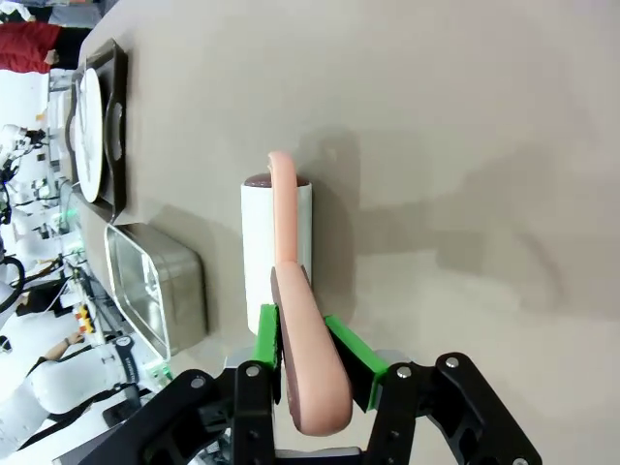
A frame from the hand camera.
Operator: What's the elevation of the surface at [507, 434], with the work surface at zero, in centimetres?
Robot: 9.6
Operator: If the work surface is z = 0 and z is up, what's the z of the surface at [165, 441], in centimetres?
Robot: 15.3
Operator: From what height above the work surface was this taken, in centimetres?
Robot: 17.2
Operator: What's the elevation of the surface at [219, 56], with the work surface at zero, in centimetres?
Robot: 0.0
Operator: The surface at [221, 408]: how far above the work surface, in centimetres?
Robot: 13.2
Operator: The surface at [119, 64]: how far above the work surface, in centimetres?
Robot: 1.6
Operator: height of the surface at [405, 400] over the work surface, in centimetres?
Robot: 10.0
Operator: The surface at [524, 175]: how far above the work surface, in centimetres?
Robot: 0.0
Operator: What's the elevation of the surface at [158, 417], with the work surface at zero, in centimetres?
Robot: 15.2
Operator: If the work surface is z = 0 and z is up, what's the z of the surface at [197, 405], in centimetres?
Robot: 13.9
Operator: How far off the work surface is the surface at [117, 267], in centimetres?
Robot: 4.9
